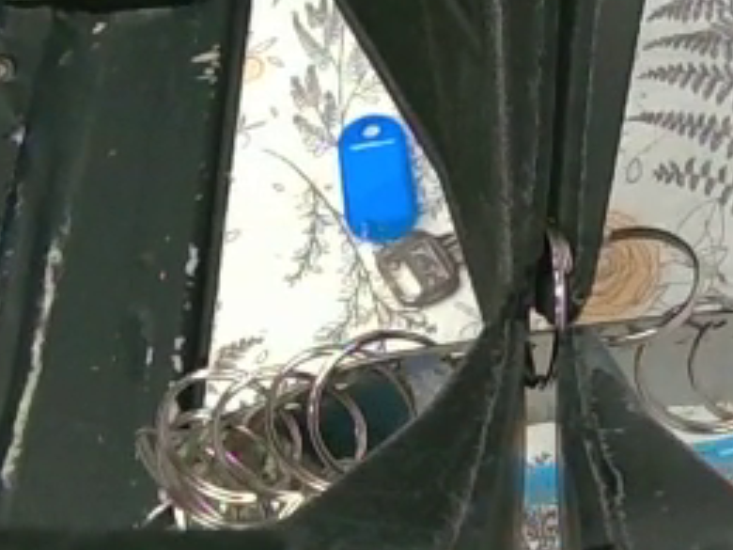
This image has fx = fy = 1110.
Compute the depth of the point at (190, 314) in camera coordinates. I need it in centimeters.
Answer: 33.7
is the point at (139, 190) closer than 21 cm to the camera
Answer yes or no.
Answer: no
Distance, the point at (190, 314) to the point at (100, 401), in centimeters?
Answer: 3.4
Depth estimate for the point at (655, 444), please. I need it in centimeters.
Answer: 9.8
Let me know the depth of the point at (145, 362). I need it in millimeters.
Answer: 332
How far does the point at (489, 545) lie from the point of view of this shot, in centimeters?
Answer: 7.9
